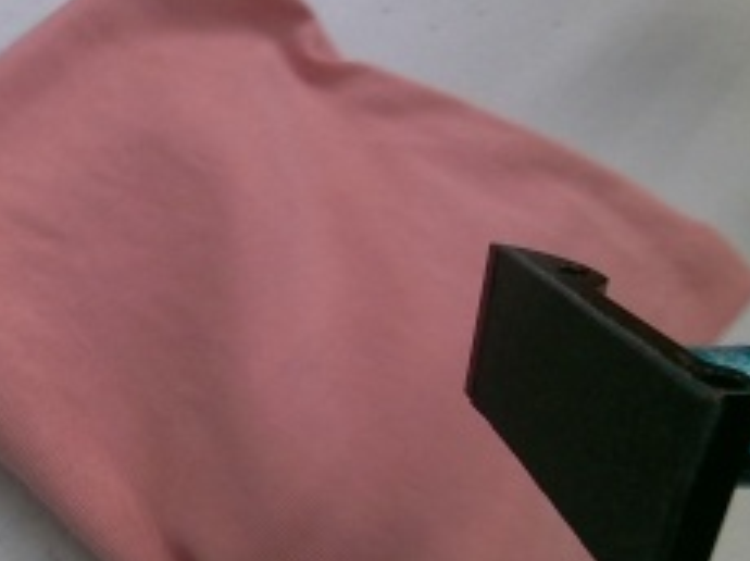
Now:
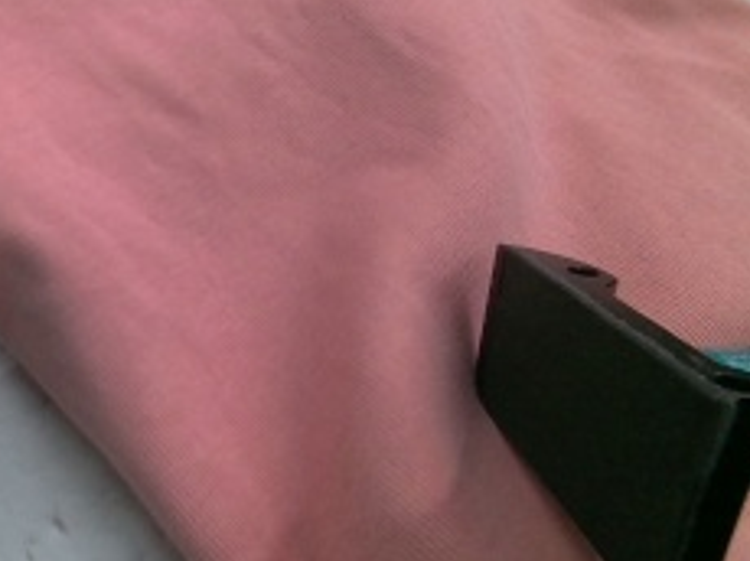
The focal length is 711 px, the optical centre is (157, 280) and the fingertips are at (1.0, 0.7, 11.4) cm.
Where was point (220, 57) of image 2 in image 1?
[75, 191]
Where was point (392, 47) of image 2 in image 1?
[191, 164]
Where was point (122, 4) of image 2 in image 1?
[4, 167]
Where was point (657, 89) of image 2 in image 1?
[392, 164]
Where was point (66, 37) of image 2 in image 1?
out of view
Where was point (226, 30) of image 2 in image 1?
[78, 173]
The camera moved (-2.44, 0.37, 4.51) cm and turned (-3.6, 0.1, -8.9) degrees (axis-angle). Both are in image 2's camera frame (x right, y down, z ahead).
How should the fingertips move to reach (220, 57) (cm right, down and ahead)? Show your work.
Match in image 1: (75, 191)
Lens distortion: small
With the camera's turn undone = (75, 191) rotated by (3.6, -0.1, 8.9) degrees = (91, 133)
Parallax in x = 91 - 220 = -129 px
Pixels from centre = 91 - 157 = -66 px
Depth = (focal length × move right - pixels from centre × move ahead) / parallax = (711 × (-2.44) - (-66) × 4.51) / (-129) = (-1734.84 - (-297.66)) / (-129) = -1437.18 / (-129) = 11.1 cm
Right of the camera = (x - centre x) × depth / focal length = (220 - 157) × 11.1 / 711 = 1.0 cm
Down from the camera = (y - centre y) × depth / focal length = (57 - 280) × 11.1 / 711 = -3.5 cm
Offset = (right, down, depth) - fingertips = (1.0, -3.5, 11.1) - (1.0, 0.7, 11.4) = (0.0, -4.2, -0.3) cm
Between the fingers? no
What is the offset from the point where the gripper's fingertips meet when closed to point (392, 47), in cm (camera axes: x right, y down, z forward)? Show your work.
Match in image 1: (191, 164)
Lens distortion: small
With the camera's turn undone = (191, 164) rotated by (3.6, -0.1, 8.9) degrees = (211, 124)
Parallax in x = 211 - 392 = -181 px
Pixels from centre = 211 - 157 = 54 px
Depth = (focal length × move right - pixels from centre × move ahead) / parallax = (711 × (-2.44) - 54 × 4.51) / (-181) = (-1734.84 - 243.54) / (-181) = -1978.38 / (-181) = 10.9 cm
Right of the camera = (x - centre x) × depth / focal length = (392 - 157) × 10.9 / 711 = 3.6 cm
Down from the camera = (y - centre y) × depth / focal length = (47 - 280) × 10.9 / 711 = -3.6 cm
Offset = (right, down, depth) - fingertips = (3.6, -3.6, 10.9) - (1.0, 0.7, 11.4) = (2.6, -4.3, -0.5) cm
Between the fingers? no
